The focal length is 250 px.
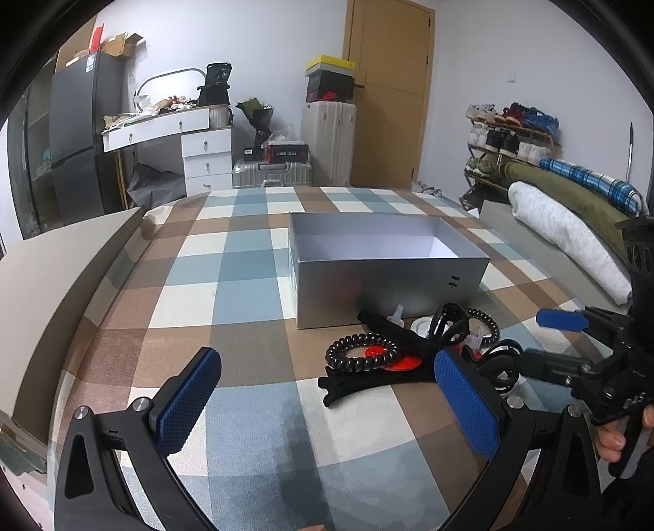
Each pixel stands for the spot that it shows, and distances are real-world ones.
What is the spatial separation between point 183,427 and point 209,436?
0.074 m

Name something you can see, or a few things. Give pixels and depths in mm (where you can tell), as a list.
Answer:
- checked cloth [245,261]: 285 mm
- red disc [404,363]: 162 mm
- beige board [61,265]
- white dresser [184,138]: 1243 mm
- black spiral hair tie [362,351]
- open silver box [384,265]: 185 mm

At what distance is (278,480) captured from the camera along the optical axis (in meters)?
0.105

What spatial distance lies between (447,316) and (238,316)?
173mm

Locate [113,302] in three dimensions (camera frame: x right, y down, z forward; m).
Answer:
(-0.231, 0.026, 0.198)

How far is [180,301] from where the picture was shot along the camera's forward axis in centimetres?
21.7

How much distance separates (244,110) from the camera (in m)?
1.465

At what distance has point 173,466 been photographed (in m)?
0.096

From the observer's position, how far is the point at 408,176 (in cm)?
234.7

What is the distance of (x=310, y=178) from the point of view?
1.451 m

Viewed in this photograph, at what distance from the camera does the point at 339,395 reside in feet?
0.494

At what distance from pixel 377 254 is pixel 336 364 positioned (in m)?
0.161

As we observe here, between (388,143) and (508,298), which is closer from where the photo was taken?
(508,298)

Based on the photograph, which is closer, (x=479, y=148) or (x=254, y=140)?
(x=479, y=148)

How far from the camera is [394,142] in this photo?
82.65 inches

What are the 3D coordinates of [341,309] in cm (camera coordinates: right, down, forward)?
(1.1, 2.4, 20.0)

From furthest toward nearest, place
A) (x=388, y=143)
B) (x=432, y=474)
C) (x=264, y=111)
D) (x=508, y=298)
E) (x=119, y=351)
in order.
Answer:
(x=388, y=143), (x=264, y=111), (x=508, y=298), (x=119, y=351), (x=432, y=474)

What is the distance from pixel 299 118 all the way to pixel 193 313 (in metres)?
2.035
